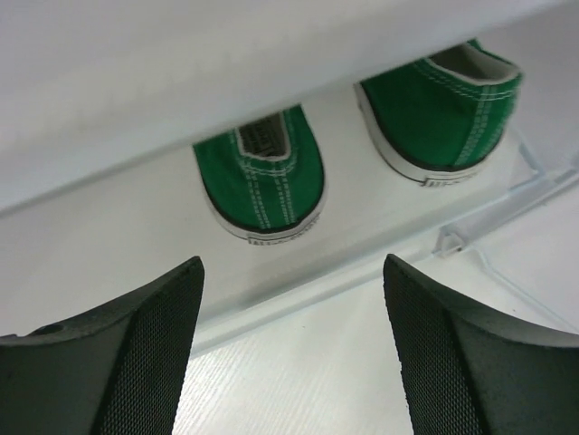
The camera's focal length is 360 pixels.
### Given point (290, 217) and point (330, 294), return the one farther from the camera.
point (330, 294)

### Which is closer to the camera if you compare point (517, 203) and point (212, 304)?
point (212, 304)

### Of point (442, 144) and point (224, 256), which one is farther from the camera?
point (224, 256)

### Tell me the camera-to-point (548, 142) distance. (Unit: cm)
18.9 centimeters

